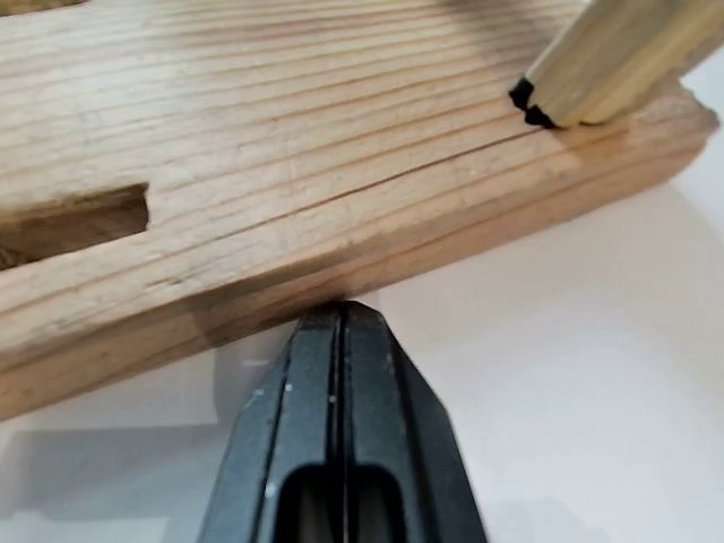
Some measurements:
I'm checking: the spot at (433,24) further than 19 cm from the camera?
no
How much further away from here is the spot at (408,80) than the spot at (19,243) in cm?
approximately 2.6 cm
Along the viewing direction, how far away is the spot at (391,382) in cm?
approximately 6.4 cm
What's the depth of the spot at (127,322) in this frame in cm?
approximately 6.6 cm
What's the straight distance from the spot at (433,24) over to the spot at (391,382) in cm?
approximately 12.1 cm
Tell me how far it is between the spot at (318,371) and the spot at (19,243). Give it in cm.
approximately 7.4 cm
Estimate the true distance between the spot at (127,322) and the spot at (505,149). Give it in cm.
approximately 10.1 cm
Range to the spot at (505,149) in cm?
approximately 9.6 cm
